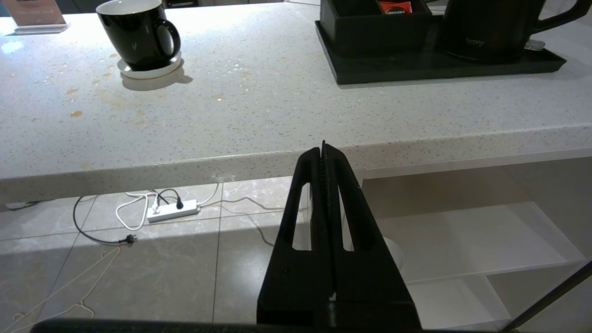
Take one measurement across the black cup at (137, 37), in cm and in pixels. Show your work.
Real size: about 9.5 cm
Edges: (114, 47), (172, 23)
Apparent size = sqrt((172 - 114)^2 + (47 - 23)^2) = 63 px
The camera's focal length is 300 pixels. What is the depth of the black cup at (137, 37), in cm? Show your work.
Depth = focal length * real size / apparent size = 300 * 9.5 / 63 = 45.2 cm
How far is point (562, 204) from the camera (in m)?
0.667
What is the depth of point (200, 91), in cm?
43.4
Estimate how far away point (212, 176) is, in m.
0.330
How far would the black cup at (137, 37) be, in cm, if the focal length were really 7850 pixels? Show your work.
Depth = focal length * real size / apparent size = 7850 * 9.5 / 63 = 1183.7 cm
